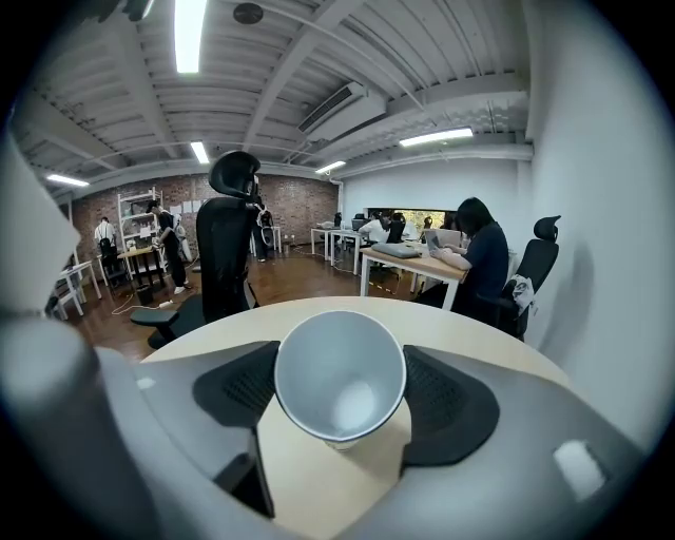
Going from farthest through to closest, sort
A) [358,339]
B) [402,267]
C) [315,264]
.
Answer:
[315,264]
[402,267]
[358,339]

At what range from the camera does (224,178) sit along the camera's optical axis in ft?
1.525

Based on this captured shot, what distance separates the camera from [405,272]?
3.064 m

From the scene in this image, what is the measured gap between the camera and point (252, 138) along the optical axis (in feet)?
8.148

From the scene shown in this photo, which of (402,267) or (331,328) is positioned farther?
(402,267)

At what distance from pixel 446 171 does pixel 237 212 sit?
13.322 feet

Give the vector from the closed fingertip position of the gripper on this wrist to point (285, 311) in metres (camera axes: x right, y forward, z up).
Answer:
(-0.154, 0.343, -0.074)

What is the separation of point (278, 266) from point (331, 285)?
1.492 metres

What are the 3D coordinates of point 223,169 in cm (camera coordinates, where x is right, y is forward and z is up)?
(-42.1, 44.4, 36.0)

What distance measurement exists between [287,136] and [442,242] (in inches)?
154.16

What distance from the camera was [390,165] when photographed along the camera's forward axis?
359.0cm

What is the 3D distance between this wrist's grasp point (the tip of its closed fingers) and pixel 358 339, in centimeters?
2.2

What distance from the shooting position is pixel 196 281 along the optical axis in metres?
2.420

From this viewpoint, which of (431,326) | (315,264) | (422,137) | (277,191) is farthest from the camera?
(277,191)

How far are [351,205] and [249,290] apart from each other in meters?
5.273

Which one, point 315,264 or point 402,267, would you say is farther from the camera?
point 315,264

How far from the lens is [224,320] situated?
383mm

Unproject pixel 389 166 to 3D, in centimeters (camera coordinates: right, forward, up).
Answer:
(130.6, 365.2, 269.0)

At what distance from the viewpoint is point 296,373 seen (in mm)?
88

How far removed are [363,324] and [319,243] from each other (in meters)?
5.098

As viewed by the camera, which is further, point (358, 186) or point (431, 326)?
point (358, 186)

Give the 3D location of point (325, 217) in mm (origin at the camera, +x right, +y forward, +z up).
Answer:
(-526, 5643, 1861)

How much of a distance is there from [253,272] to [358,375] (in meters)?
3.321

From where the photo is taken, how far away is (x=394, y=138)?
9.965 feet

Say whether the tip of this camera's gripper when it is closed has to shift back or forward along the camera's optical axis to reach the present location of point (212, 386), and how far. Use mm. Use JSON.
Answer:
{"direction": "back", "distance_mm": 66}

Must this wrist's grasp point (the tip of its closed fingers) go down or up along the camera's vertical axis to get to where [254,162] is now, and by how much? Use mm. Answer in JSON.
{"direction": "up", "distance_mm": 511}

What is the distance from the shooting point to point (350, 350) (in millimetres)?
100
